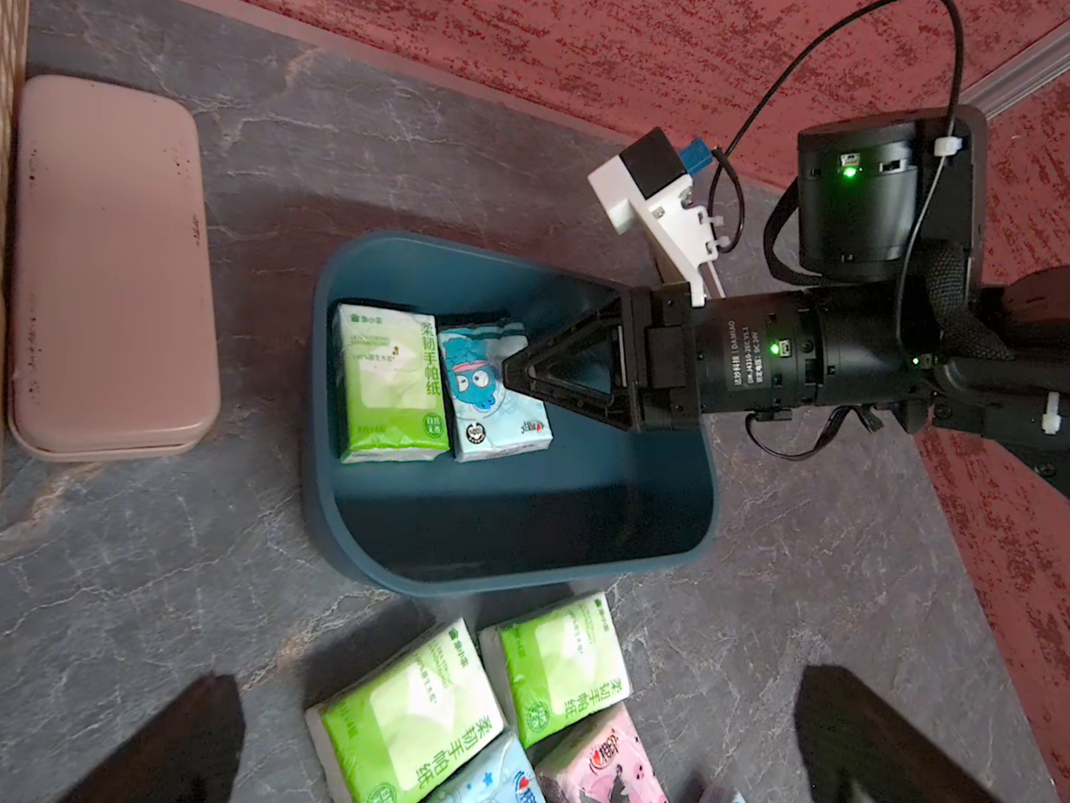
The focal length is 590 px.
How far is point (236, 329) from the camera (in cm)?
29.7
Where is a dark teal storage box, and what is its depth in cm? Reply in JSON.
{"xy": [600, 507], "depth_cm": 38.4}
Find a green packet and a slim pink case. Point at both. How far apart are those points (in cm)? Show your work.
Green packet: at (402, 728), depth ≈ 24.8 cm
Slim pink case: at (112, 296), depth ≈ 24.4 cm
Difference across the image ≈ 20.8 cm
Depth difference = 24.8 - 24.4 = 0.4 cm
Distance = √(difference across the image² + depth difference²) = √(20.8² + 0.4²) = 20.8 cm
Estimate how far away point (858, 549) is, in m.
0.544
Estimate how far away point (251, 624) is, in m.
0.256
